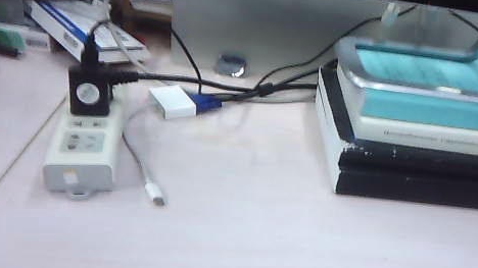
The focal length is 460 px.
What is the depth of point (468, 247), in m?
0.45
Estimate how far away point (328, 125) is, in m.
0.55
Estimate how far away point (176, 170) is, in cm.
47.4
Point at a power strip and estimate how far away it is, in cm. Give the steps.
Position in the image: (81, 160)
Endpoints: (54, 134), (118, 145)
Size in pixels = √((118 − 54)² + (145 − 134)²) = 65 px
Actual size ≈ 5.8 cm
Distance from the camera = focal length × actual size ÷ size in pixels = 460 × 5.8 ÷ 65 = 41.0 cm
